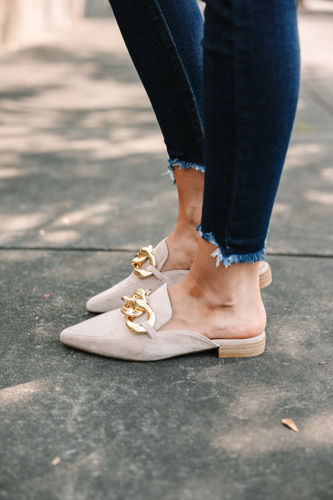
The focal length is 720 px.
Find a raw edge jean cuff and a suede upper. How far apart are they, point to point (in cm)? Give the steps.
Raw edge jean cuff: at (232, 256), depth: about 91.0 cm
Suede upper: at (142, 344), depth: about 96.7 cm
Offset in the image plane: about 16.6 cm
Depth offset = 96.7 - 91.0 = 5.7 cm
Straight-line distance = sqrt(offset in the image plane^2 + depth offset^2) = sqrt(16.6^2 + 5.7^2) = 17.6 cm
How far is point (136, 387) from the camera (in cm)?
92.3
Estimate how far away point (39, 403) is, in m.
0.893
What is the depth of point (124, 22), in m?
0.997
